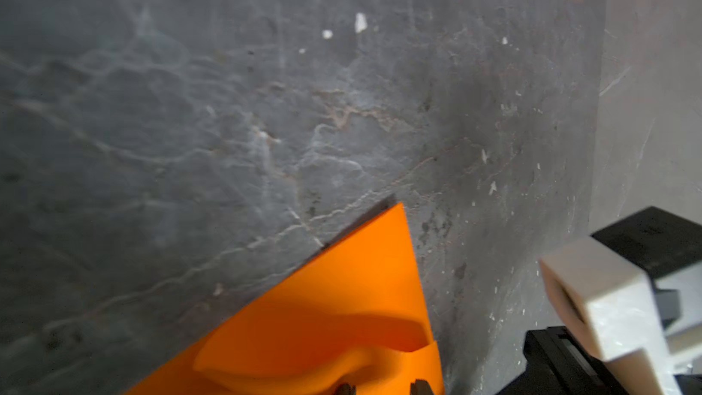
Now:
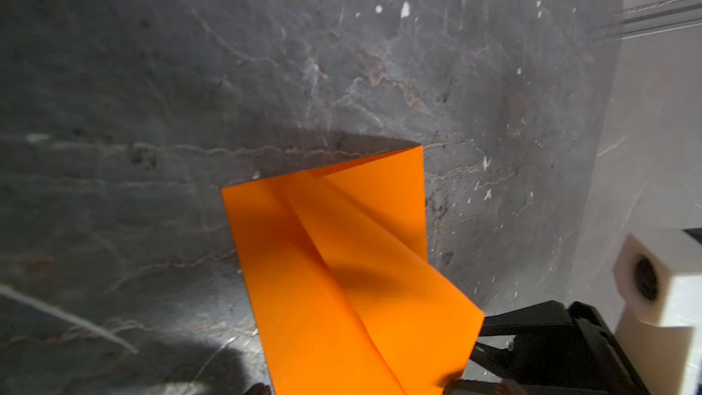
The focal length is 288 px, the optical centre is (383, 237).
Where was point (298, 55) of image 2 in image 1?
[237, 129]
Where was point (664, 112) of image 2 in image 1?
[666, 31]
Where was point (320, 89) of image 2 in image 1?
[275, 158]
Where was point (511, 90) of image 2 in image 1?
[500, 65]
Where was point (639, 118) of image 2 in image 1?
[639, 44]
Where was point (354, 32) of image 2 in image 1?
[303, 73]
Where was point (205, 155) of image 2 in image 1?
[146, 297]
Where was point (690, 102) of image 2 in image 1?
[695, 14]
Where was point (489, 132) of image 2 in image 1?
[483, 121]
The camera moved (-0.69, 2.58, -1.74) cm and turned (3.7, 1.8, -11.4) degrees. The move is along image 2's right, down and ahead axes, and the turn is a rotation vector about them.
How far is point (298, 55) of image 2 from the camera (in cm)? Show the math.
In image 1: (237, 129)
Lens distortion: small, but non-square pixels can throw off triangulation
Estimated depth ≈ 9.0 cm
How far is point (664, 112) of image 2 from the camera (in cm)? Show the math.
In image 1: (666, 31)
Lens distortion: small, but non-square pixels can throw off triangulation
Estimated depth ≈ 55.4 cm
